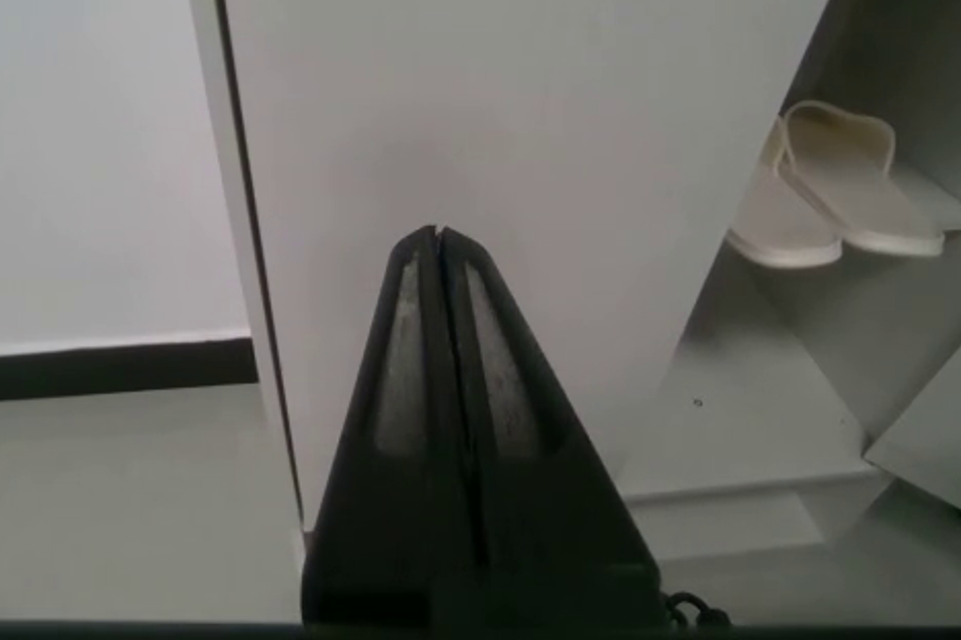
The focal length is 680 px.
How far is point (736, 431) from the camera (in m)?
0.578
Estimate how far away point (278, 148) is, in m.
0.274
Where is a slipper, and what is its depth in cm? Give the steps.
Pixel: (834, 169)
Edge pixels: (794, 107), (935, 253)
Span in pixels = √((935 - 794)² + (253 - 107)²) = 203 px
True span ≈ 13.8 cm
Distance = focal length × true span / span in pixels = 680 × 13.8 / 203 = 46.2 cm
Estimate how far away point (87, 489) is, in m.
0.679
